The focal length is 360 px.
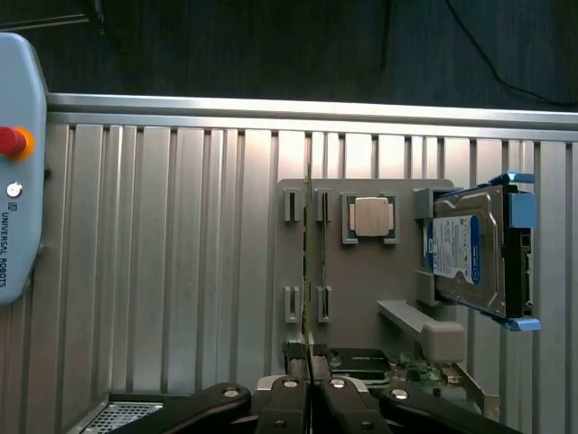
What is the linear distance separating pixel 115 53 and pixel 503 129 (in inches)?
51.45

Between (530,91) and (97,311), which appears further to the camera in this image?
(530,91)

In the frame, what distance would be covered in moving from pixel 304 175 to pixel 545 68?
55.83 inches

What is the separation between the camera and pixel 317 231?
0.411m

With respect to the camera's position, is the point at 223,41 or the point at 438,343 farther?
the point at 223,41

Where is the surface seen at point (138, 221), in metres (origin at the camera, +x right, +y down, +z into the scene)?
(-0.174, 0.001, 0.412)

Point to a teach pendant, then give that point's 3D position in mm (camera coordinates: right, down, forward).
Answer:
(18,163), at (-289, -62, 377)

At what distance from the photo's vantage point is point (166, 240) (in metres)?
0.412

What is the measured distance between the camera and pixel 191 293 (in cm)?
41.0

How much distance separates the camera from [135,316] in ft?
1.338

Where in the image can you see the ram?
[309,261]

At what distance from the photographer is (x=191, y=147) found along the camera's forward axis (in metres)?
0.418

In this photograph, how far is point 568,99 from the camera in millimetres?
1325

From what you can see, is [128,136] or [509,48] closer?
[128,136]

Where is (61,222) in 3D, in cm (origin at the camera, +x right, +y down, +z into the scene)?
(-26.3, 0.2, 41.0)

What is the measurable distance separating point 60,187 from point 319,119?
0.316 m

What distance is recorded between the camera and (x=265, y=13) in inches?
50.96

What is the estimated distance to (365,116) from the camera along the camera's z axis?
426 mm

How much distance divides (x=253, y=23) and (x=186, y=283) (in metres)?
1.185
